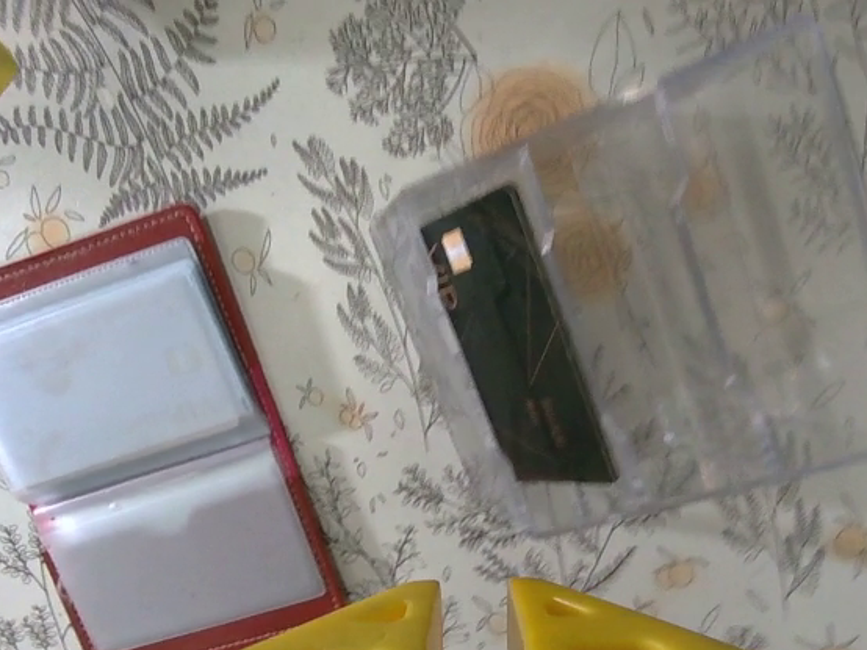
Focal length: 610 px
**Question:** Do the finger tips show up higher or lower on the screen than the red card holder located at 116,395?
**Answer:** lower

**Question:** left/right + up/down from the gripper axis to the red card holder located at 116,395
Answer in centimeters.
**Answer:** left 12.0; down 2.2

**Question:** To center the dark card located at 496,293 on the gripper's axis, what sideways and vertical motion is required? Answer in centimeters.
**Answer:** right 0.8; up 2.1

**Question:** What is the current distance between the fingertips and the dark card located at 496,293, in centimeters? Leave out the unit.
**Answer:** 9.6

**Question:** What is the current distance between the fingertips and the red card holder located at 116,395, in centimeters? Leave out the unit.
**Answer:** 16.8

